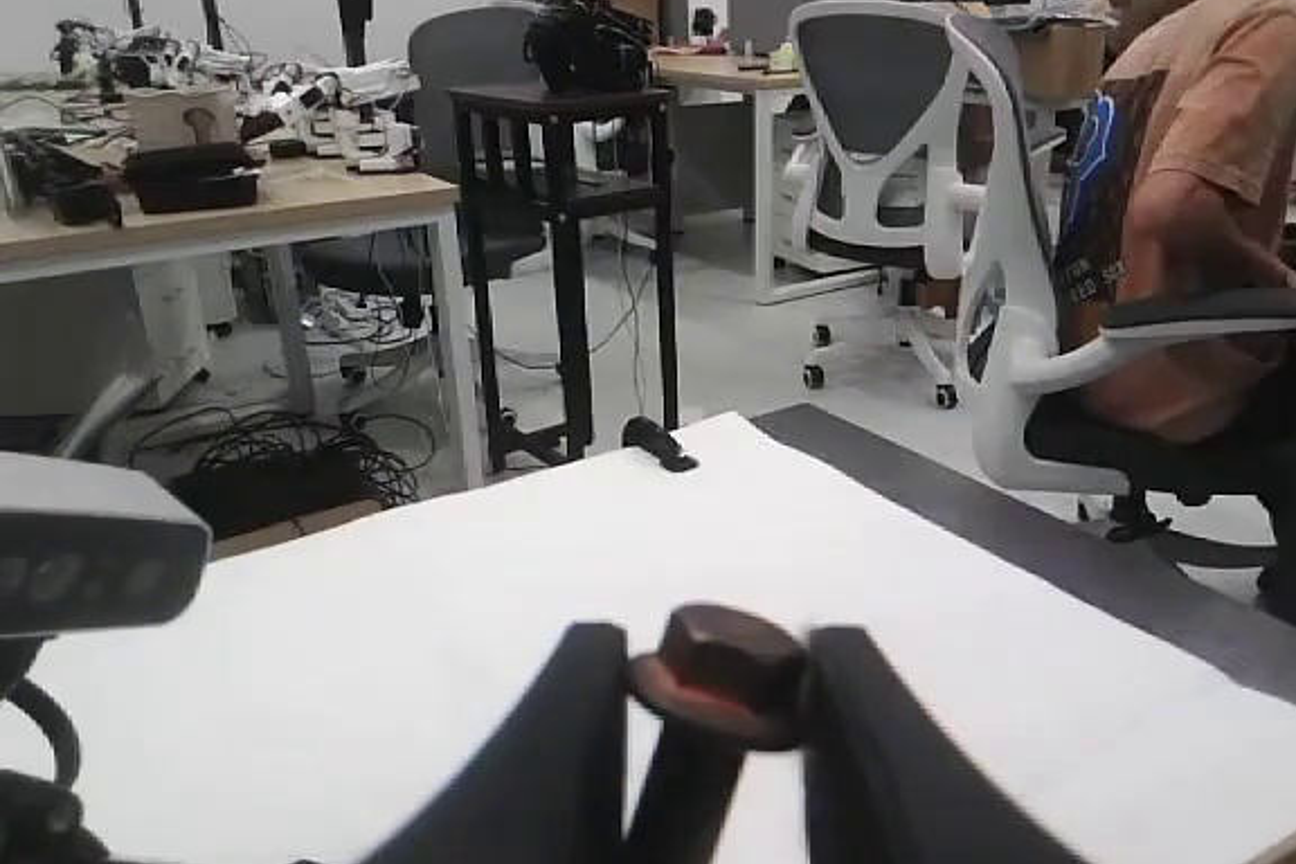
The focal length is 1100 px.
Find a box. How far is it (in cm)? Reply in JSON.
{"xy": [1063, 55], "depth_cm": 276.4}
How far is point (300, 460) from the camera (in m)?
2.102
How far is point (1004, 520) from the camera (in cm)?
67.1
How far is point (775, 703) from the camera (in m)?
0.116
